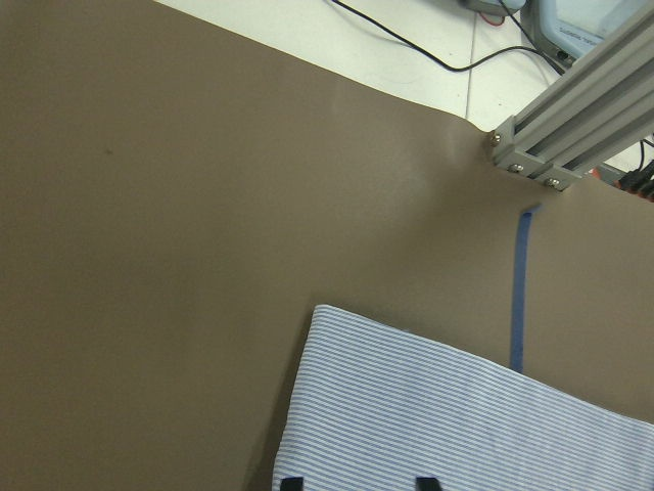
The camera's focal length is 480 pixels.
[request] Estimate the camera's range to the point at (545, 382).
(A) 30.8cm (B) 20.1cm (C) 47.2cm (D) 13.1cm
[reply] A
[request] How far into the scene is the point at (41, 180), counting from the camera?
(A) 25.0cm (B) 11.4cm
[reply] A
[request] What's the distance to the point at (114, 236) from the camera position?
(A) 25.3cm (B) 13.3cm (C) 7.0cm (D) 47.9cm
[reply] A
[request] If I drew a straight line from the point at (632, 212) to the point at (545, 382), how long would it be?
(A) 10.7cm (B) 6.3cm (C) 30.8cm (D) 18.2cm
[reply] D
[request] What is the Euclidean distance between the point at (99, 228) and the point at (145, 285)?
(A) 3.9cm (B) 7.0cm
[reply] A
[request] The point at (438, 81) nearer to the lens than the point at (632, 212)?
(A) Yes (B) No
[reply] B
